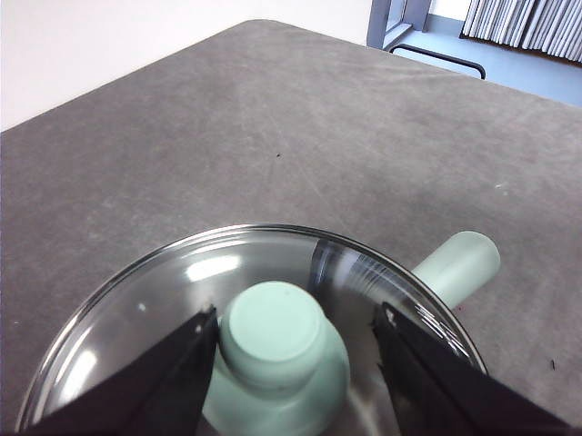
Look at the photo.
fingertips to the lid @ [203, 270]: 7.7 cm
